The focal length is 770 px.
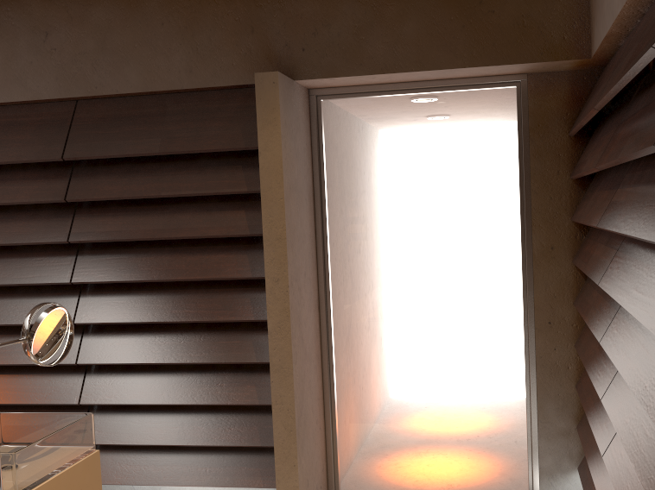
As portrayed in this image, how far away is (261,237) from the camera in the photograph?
11.4ft

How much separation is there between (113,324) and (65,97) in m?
1.08

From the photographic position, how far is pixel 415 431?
363 centimetres

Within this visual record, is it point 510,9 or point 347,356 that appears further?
point 347,356

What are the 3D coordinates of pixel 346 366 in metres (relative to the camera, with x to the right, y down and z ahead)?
(0.09, 0.59, 3.69)

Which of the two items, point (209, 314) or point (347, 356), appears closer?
point (209, 314)

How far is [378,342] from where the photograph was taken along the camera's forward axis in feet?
12.0

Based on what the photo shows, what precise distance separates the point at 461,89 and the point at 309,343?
1.35 m

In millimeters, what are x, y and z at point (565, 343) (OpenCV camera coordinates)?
(1080, 449, 3418)

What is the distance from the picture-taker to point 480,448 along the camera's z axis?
3.56 meters

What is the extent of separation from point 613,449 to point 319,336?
5.26 feet

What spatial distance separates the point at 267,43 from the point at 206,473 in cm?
196

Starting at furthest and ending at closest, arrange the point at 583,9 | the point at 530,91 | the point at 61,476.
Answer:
1. the point at 530,91
2. the point at 583,9
3. the point at 61,476

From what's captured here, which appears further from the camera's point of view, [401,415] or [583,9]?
[401,415]

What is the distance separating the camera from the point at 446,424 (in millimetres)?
3592

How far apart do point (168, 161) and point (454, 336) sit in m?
1.55

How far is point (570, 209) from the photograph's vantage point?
11.1 feet

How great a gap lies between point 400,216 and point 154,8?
4.79 feet

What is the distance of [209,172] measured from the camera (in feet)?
11.4

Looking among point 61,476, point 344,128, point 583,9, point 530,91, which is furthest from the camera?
point 344,128

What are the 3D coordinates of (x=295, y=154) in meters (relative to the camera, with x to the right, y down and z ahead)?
(-0.14, -0.39, 3.36)

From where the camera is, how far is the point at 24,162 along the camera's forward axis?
362 cm

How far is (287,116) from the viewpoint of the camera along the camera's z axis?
3.25m
